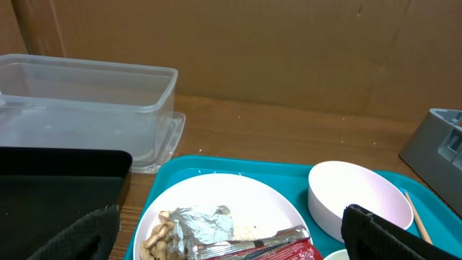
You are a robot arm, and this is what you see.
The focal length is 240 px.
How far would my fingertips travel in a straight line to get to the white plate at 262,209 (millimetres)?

The gap is 223mm.

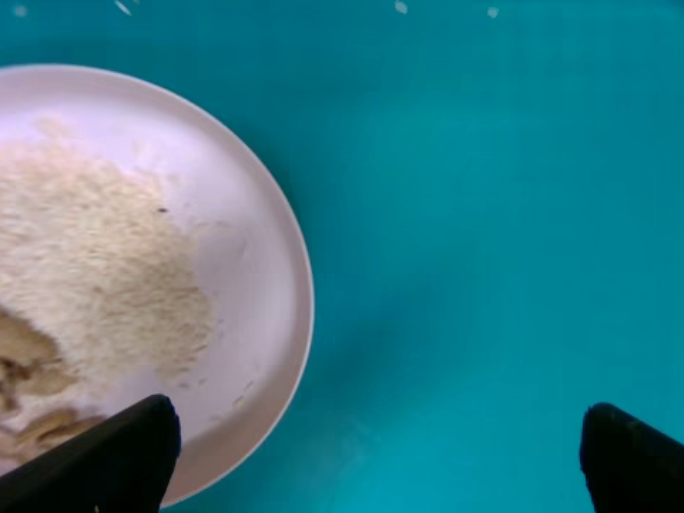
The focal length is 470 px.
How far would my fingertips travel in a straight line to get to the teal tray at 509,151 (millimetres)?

The gap is 167mm.

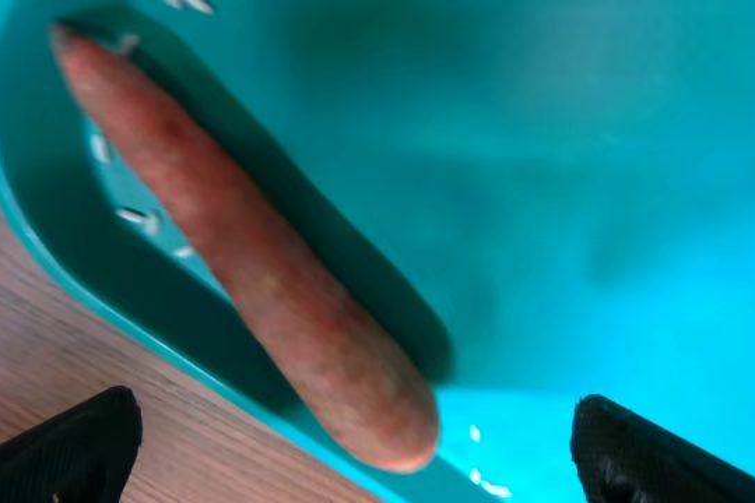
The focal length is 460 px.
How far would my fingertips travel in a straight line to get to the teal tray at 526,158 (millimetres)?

The gap is 68mm.

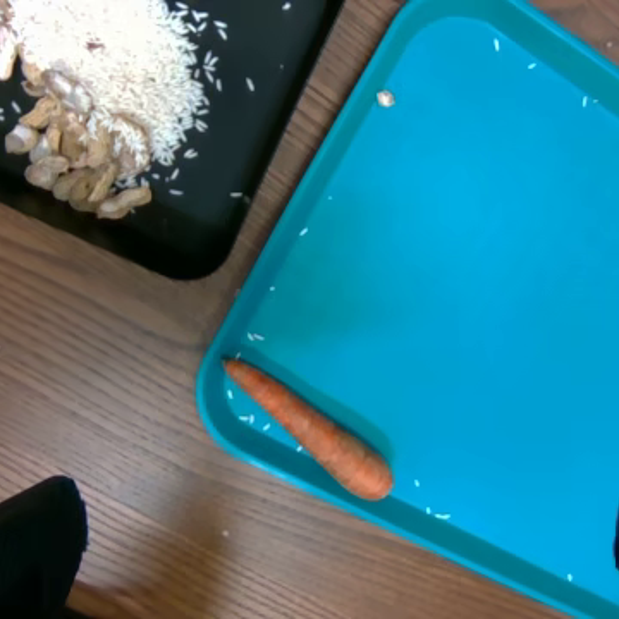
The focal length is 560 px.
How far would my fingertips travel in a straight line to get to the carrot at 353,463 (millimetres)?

The gap is 241mm.

